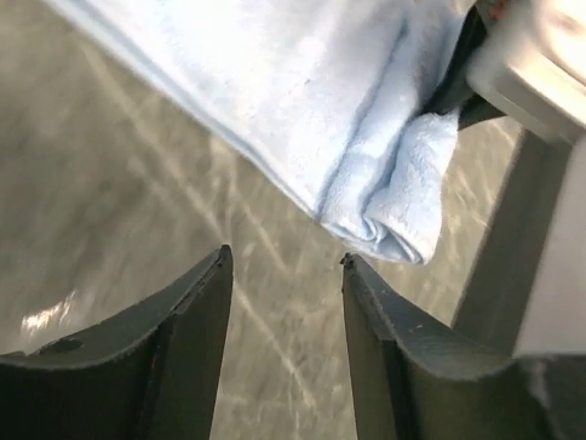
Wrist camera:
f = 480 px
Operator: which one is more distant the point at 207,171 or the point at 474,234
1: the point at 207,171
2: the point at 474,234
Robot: 2
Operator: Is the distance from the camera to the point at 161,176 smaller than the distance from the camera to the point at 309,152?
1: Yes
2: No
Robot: 1
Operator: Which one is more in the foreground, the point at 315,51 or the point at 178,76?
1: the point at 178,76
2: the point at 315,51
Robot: 1
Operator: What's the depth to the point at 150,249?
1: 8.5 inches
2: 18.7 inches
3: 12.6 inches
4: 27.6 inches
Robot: 1
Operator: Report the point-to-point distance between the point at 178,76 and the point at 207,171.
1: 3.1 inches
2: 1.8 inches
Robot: 2
